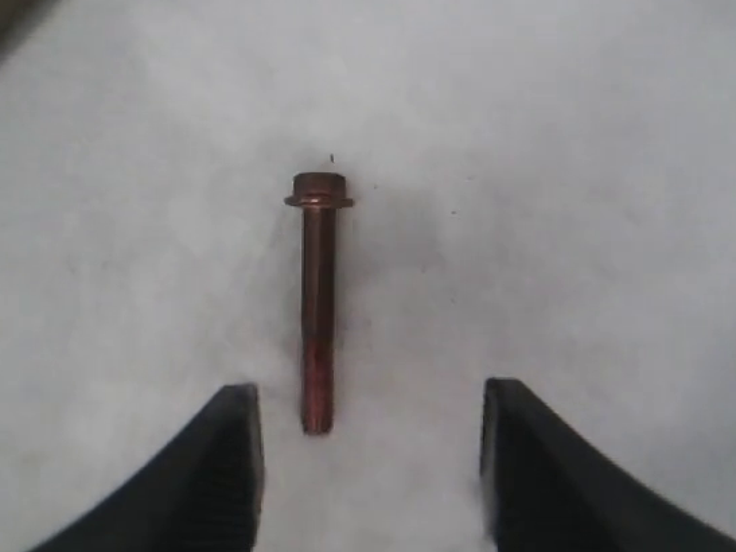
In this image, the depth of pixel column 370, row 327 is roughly 189 mm.
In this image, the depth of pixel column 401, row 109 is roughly 190 mm.
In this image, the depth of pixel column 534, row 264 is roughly 197 mm.
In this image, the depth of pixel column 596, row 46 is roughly 200 mm.
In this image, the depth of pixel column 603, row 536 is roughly 72 mm.
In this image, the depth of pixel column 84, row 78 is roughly 176 mm.
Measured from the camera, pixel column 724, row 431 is 207 mm away.
